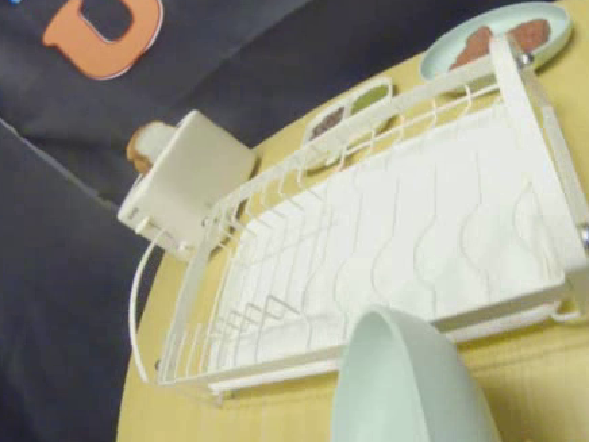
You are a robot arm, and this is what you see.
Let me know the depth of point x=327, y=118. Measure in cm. I'd estimate 67.3 cm.
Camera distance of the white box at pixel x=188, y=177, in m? I'd say 0.639 m.
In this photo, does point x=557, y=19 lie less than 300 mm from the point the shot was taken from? no
